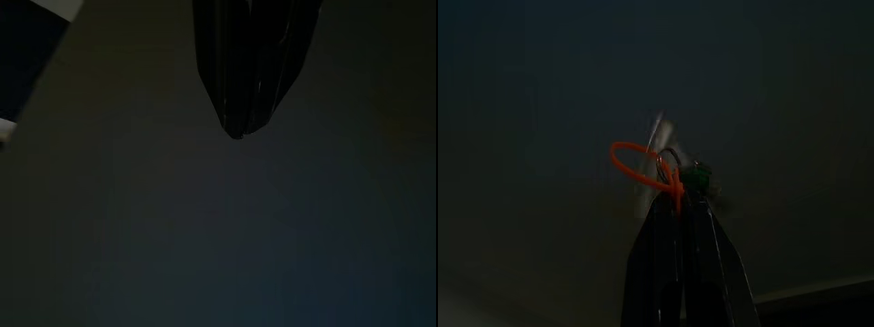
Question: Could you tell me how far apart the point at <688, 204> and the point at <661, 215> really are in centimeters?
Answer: 0.9 cm

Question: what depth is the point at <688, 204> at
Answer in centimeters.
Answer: 8.8 cm

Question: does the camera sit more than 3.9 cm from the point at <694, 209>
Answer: Yep

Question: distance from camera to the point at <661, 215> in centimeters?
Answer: 8.8 cm

